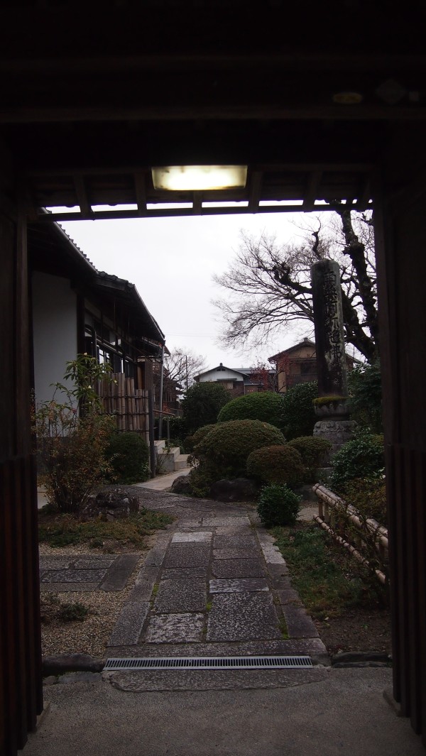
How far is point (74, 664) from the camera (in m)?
3.512
